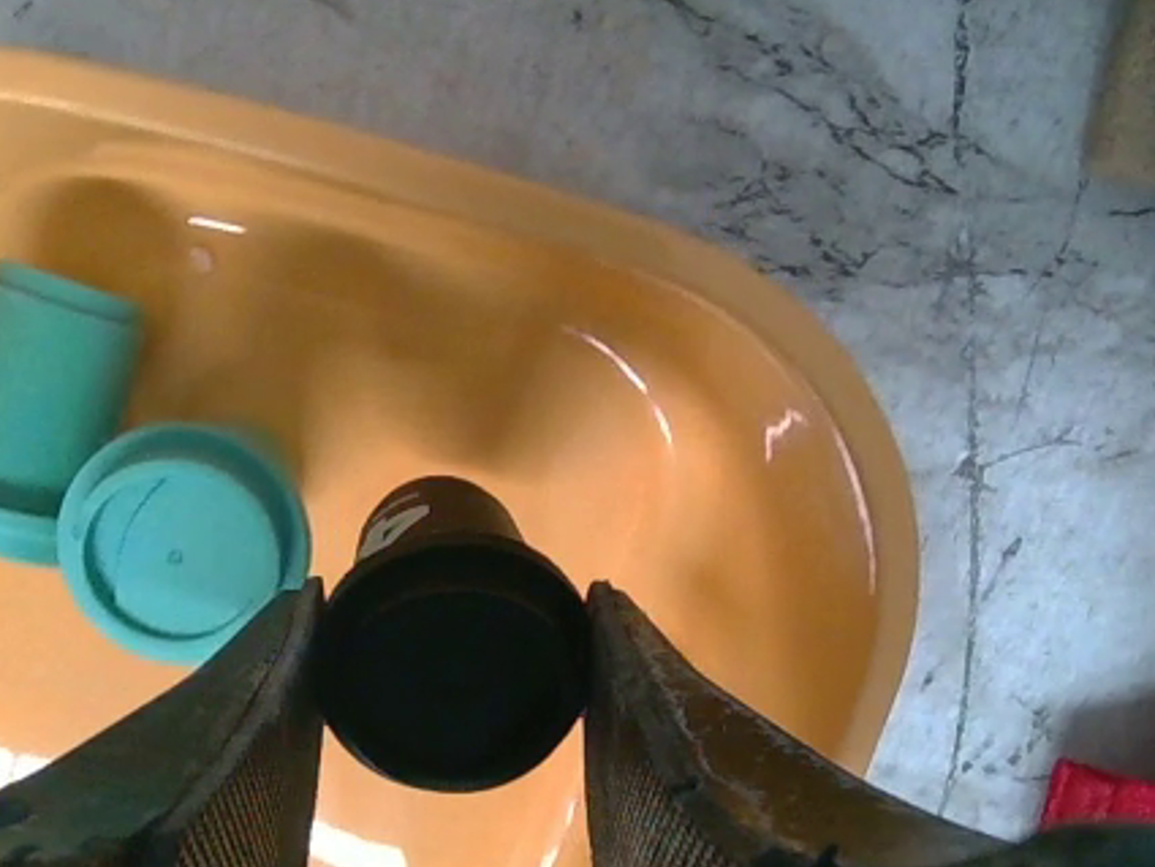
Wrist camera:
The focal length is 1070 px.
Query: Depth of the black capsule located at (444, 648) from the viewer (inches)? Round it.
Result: 5 in
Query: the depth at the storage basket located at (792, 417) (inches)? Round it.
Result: 6 in
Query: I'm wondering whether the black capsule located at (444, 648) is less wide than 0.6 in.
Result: no
